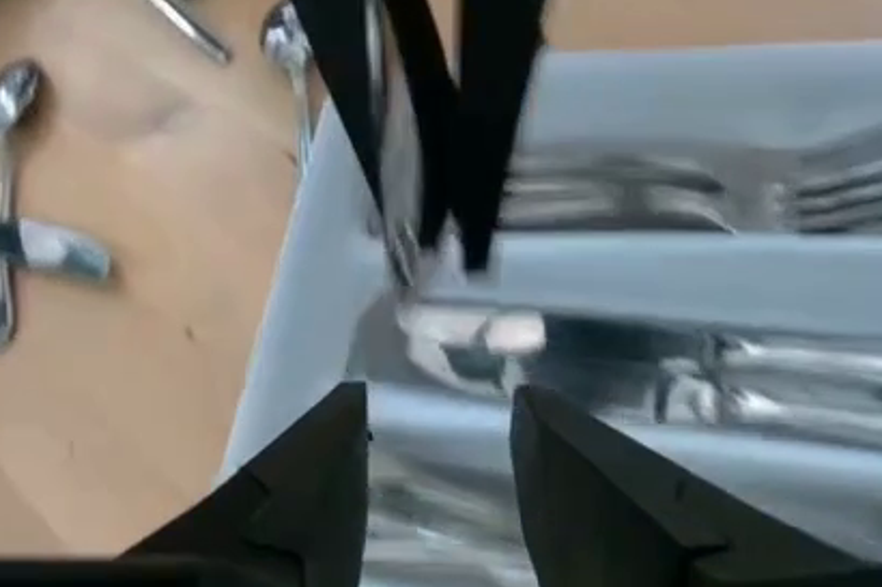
1. If the image were rotated by 180 degrees, would the spoon @ 7,99 lie to the right or left of the silver handle @ 175,11?
right
2. If this photo were mirrored left to right, would the silver handle @ 175,11 end up on the left half?
no
3. The spoon @ 7,99 would vanish from the frame earliest under a pan in which direction, right or left?
right
4. If the photo is trimmed a little at a time from the bottom, which of the silver handle @ 175,11 or the knife @ 46,248 gets cut off first?
the knife
5. If the screen darkens row by row starting at the top, which of the spoon @ 7,99 or the knife @ 46,248 goes dark first?
the spoon
